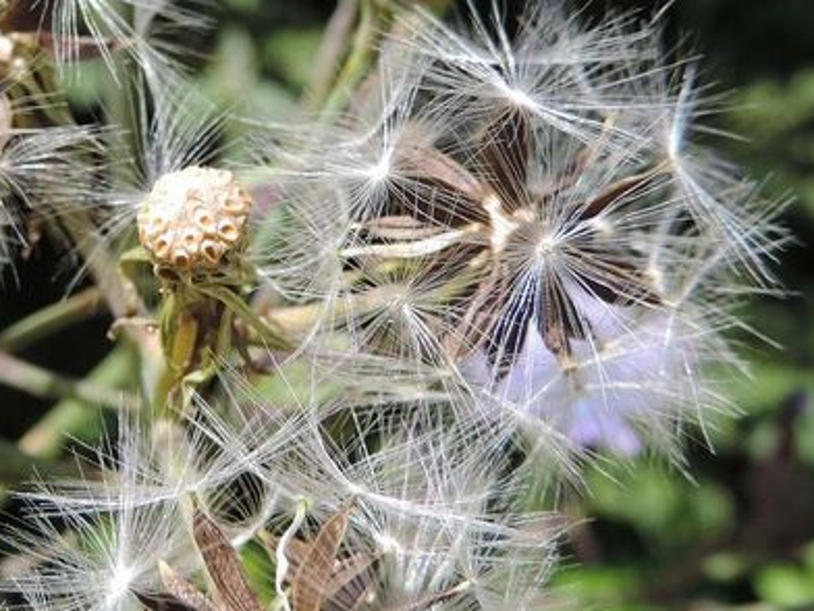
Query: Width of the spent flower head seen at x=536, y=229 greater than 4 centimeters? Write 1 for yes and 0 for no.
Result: 0
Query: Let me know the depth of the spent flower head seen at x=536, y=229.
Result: 10.4 centimeters
